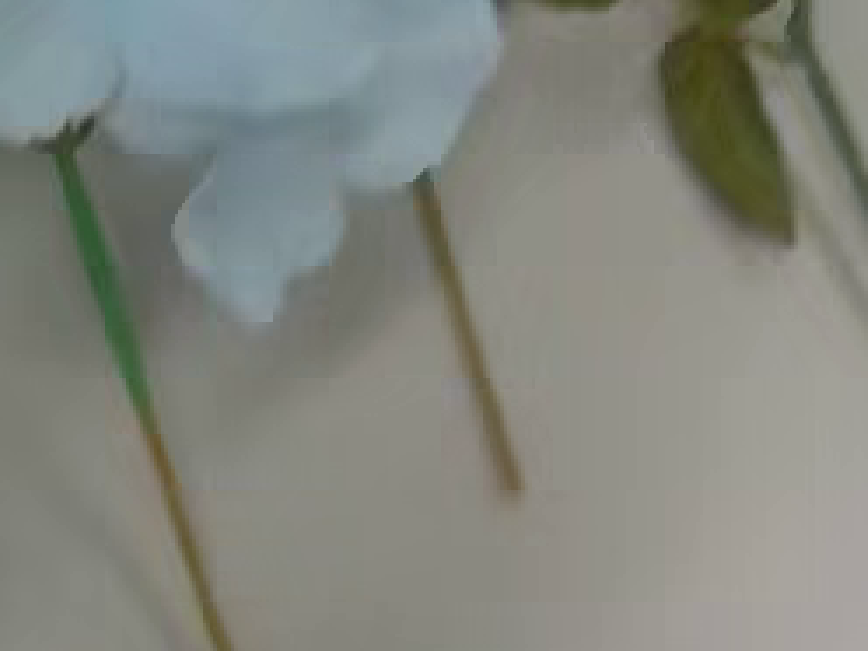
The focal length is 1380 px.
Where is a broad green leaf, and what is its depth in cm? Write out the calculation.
Position in the image: (715, 103)
Edges: (687, 32), (761, 232)
Size in pixels = sqrt((761 - 687)^2 + (232 - 32)^2) = 213 px
Real size: about 5.3 cm
Distance from the camera = focal length * real size / size in pixels = 1380 * 5.3 / 213 = 34.3 cm
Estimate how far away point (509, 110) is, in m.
0.313
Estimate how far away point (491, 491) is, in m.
0.298
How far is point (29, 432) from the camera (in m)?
0.251
